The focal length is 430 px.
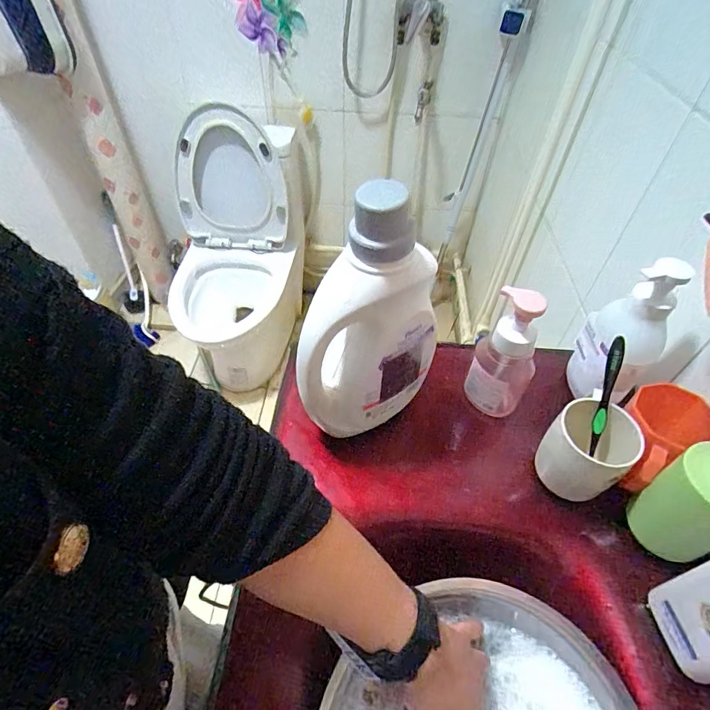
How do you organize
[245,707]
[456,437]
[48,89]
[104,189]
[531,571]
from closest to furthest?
[245,707] < [531,571] < [456,437] < [48,89] < [104,189]

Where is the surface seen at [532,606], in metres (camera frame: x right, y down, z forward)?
(0.176, 0.250, 0.424)

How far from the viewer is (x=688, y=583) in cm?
37.8

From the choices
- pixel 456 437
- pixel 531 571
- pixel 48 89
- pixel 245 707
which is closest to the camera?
pixel 245 707

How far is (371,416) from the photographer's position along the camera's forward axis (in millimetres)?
520

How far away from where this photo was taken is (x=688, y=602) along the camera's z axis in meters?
0.378

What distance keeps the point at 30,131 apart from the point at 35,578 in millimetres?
1434

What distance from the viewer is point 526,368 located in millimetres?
516

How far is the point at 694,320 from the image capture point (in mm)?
500

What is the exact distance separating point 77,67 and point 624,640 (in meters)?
1.634

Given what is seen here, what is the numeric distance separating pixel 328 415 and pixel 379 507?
0.132 m

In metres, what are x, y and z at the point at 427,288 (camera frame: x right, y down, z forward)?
(0.071, -0.065, 0.419)

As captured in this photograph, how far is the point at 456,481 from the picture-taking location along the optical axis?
0.530 meters

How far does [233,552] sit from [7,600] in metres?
0.117

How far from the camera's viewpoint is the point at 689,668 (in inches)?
15.05

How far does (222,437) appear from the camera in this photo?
0.272 metres

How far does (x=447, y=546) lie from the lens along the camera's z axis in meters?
0.505

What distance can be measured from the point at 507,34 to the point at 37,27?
3.443 ft

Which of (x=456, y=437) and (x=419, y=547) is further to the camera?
(x=456, y=437)

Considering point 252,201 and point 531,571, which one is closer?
point 531,571

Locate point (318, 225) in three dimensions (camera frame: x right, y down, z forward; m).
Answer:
(-0.141, -0.496, 1.638)

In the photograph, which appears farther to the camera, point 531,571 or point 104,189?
point 104,189

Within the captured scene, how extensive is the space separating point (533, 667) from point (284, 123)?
1426 millimetres
